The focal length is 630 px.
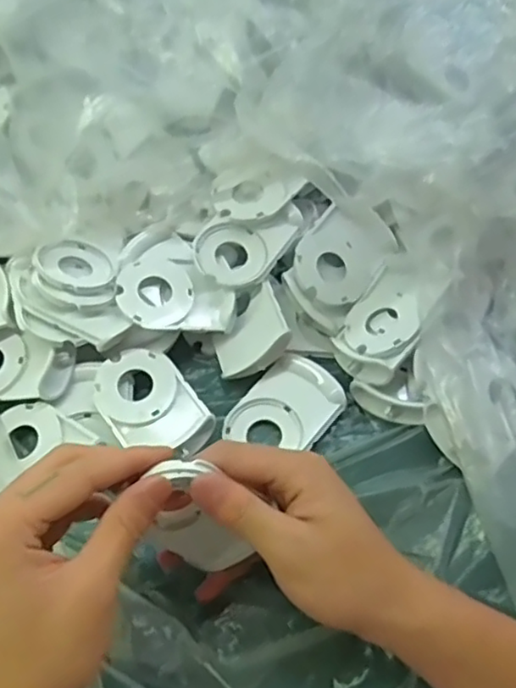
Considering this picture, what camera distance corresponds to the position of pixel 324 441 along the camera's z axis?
419 millimetres

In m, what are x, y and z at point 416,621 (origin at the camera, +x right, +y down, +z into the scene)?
(0.071, 0.124, 0.283)

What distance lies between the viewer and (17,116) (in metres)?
0.487

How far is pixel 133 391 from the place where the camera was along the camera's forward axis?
1.425 feet

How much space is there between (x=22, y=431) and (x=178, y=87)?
11.53 inches

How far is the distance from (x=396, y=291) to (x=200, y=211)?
16.2 cm

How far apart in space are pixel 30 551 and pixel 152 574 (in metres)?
0.118

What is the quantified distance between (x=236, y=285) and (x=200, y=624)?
8.50 inches

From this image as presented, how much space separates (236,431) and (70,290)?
5.80 inches

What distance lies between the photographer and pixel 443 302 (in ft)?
1.348

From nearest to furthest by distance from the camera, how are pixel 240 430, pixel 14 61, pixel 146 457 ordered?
pixel 146 457 < pixel 240 430 < pixel 14 61

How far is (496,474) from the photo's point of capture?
0.370 m

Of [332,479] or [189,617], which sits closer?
[332,479]

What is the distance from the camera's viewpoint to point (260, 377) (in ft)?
1.442

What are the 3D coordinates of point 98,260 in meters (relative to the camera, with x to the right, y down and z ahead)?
(-0.115, -0.060, 0.460)

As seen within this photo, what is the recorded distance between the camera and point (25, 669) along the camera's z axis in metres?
0.239

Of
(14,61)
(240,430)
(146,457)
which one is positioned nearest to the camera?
(146,457)

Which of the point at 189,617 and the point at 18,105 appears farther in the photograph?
the point at 18,105

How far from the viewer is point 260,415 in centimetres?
42.5

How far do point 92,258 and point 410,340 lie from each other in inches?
9.14

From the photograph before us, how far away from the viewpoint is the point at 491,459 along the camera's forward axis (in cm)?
37.3

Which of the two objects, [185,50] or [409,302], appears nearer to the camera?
[409,302]

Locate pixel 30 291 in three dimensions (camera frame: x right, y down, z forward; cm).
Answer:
(-15.4, -3.5, 42.9)
